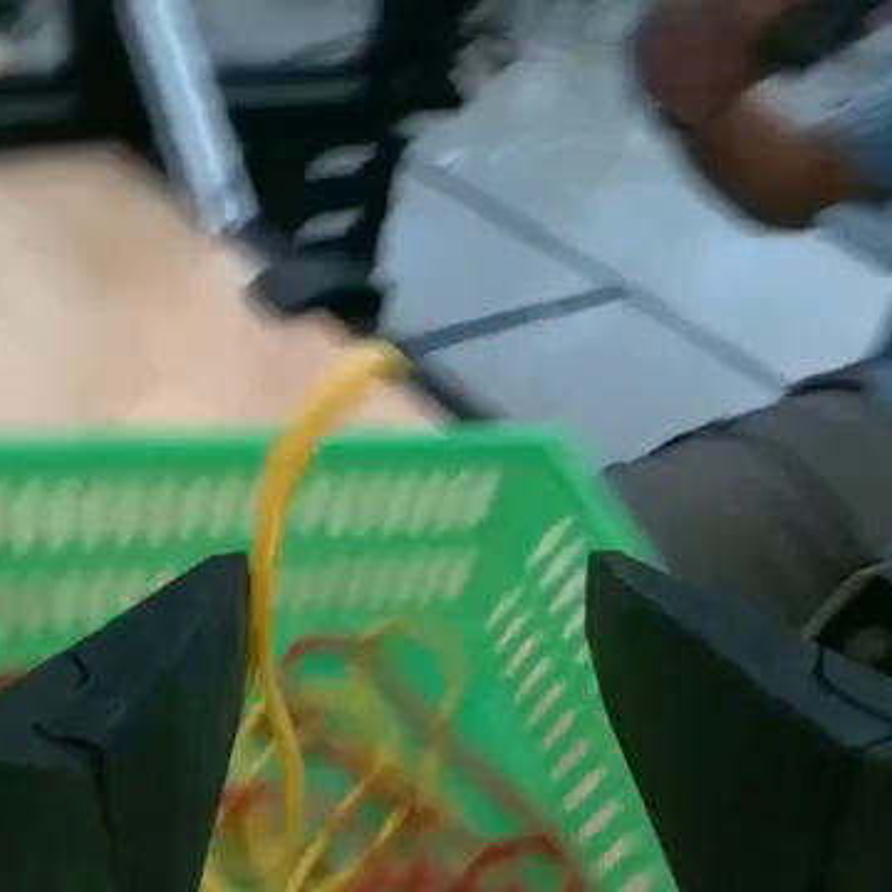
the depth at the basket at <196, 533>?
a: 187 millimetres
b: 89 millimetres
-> a
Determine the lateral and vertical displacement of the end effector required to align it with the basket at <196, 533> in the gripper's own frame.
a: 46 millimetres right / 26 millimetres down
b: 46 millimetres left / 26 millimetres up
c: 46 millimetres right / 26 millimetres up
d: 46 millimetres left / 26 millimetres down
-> d
